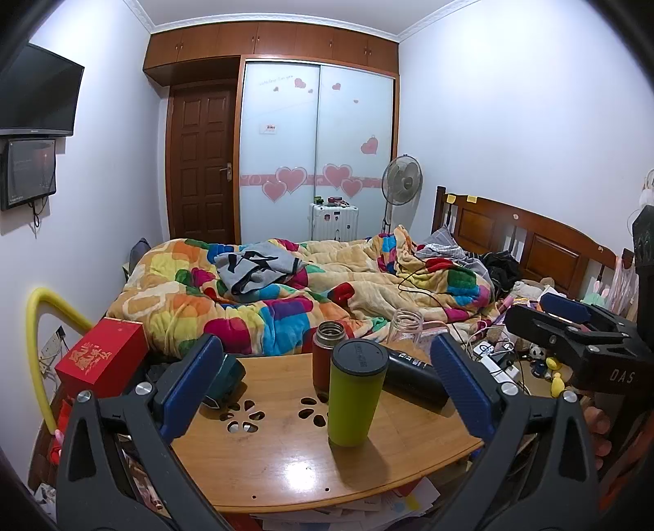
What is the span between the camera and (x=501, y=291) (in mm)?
970

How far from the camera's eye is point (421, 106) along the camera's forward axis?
5.965ft

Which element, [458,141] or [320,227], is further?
[320,227]

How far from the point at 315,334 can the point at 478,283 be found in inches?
30.68

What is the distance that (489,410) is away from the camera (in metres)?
0.066

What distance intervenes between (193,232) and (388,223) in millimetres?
2242

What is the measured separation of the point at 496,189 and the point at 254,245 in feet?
4.714

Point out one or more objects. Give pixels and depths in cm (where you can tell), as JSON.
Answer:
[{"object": "lime-green cup", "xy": [354, 394], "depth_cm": 25.0}, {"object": "red box", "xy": [102, 355]}, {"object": "round wooden table", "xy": [266, 462], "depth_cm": 27.2}]

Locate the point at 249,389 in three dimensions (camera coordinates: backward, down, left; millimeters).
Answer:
(-413, 236, 146)

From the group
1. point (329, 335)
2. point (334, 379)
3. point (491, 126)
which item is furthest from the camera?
point (491, 126)

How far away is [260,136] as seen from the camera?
6.655 feet

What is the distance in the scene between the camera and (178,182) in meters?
2.463

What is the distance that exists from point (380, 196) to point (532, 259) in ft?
5.621

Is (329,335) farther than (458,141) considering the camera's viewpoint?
No

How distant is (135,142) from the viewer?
5.369ft

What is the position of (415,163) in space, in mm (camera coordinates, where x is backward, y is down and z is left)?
(-1898, -842, -739)

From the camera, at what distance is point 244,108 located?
188.1cm

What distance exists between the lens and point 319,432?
1.099 feet
